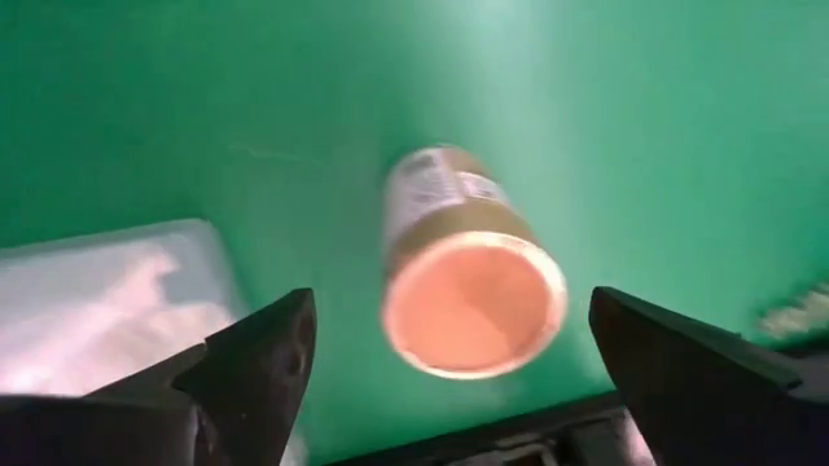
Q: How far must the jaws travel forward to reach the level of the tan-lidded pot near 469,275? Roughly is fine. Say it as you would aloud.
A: three centimetres
